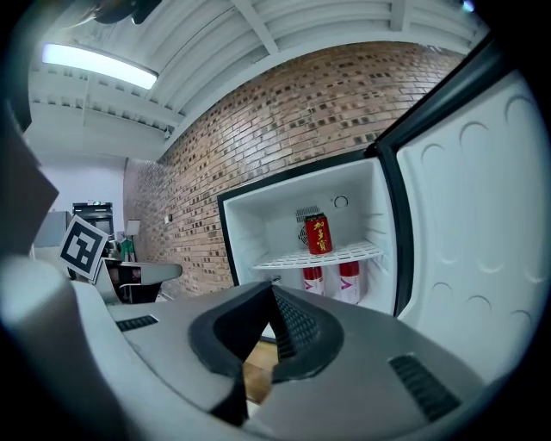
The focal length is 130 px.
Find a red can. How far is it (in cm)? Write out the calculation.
Pixel: (318, 234)
Endpoints: (307, 236), (329, 232)
Apparent size = √((329 − 307)² + (236 − 232)²) = 22 px
Physical size ≈ 6.1 cm
Distance from the camera = focal length × physical size ÷ apparent size = 130 × 6.1 ÷ 22 = 36.0 cm
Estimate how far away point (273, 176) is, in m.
0.29
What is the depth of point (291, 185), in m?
0.30
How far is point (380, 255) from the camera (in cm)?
24.5
